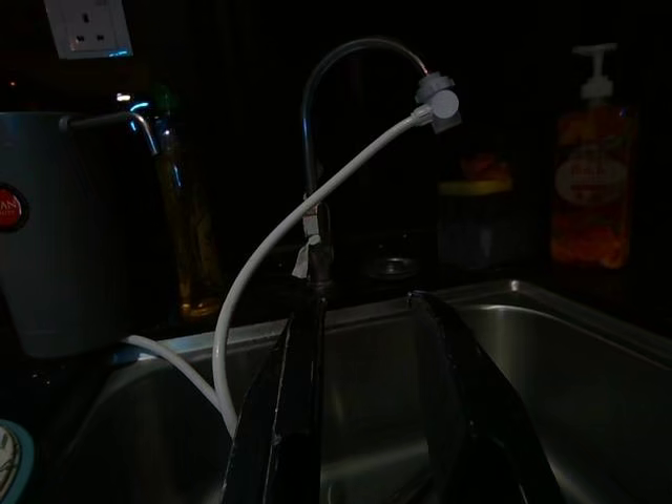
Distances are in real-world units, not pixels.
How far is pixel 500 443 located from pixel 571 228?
1.781 ft

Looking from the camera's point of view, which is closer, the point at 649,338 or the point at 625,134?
the point at 649,338

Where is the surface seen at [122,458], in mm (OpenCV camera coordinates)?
(-187, 186, 371)

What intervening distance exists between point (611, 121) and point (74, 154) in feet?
1.912

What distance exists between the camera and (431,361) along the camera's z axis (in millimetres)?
87

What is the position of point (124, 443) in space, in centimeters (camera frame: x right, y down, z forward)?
(-18.9, 17.7, 37.9)

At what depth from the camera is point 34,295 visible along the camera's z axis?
1.319 ft

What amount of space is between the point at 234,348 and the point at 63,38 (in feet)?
1.328

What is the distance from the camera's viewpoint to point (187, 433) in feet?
1.394

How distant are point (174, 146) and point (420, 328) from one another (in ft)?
1.378

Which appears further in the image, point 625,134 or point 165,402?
point 625,134

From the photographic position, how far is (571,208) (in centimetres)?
52.9

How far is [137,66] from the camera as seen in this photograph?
0.504 m

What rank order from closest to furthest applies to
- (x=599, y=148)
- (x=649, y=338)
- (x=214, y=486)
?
(x=649, y=338)
(x=214, y=486)
(x=599, y=148)

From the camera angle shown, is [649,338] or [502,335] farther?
[502,335]

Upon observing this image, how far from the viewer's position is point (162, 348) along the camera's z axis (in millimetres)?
447

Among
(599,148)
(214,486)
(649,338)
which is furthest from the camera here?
(599,148)

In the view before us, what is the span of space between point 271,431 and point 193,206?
439 mm

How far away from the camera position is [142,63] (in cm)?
50.5

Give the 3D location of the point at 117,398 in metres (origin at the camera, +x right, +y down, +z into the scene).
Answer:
(-0.206, 0.144, 0.400)

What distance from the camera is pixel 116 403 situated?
1.298ft

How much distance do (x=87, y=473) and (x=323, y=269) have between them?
1.006 ft

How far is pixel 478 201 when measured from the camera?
21.63 inches
